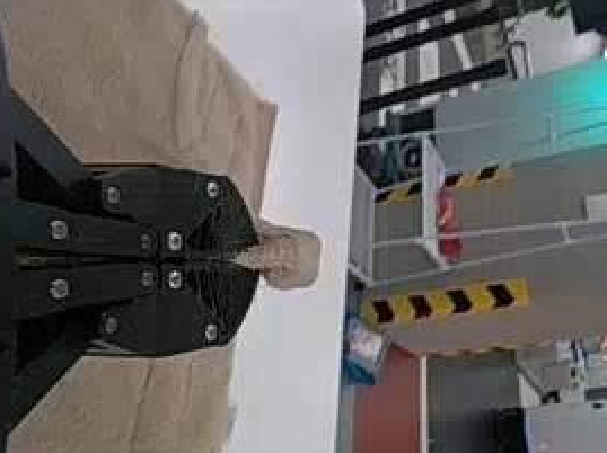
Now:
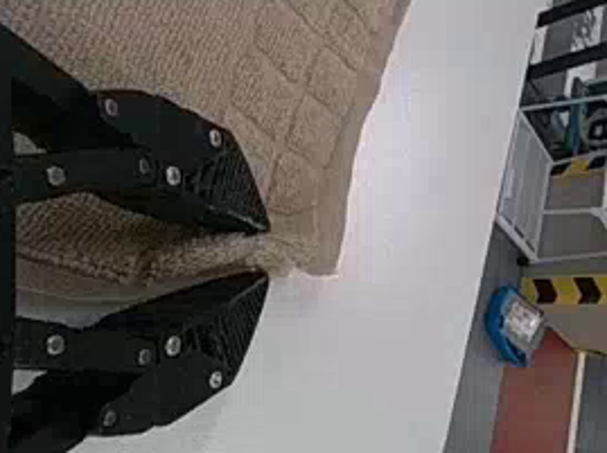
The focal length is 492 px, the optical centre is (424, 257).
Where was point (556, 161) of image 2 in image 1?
[379, 189]
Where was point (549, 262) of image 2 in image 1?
[384, 284]
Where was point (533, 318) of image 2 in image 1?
[376, 340]
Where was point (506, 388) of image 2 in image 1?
[360, 405]
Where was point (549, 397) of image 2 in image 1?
[399, 405]
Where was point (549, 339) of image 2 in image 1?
[392, 353]
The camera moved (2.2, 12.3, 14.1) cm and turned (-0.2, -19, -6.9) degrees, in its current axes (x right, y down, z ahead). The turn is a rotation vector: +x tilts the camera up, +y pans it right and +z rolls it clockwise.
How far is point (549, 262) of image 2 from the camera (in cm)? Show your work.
Match in image 1: (384, 284)
Lens distortion: small
Corrected for the turn = (384, 284) rotated by (0.2, 19, 6.9) degrees = (546, 288)
Shift in y = 288 - 262 = 26 px
Pixels from centre = 288 - 257 = 31 px
Depth = (focal length · move down - pixels from centre · move ahead) / shift = (492 · 12.3 - 31 · 14.1) / 26 = (6051.6 - 437.1) / 26 = 5614.5 / 26 = 215.9 cm
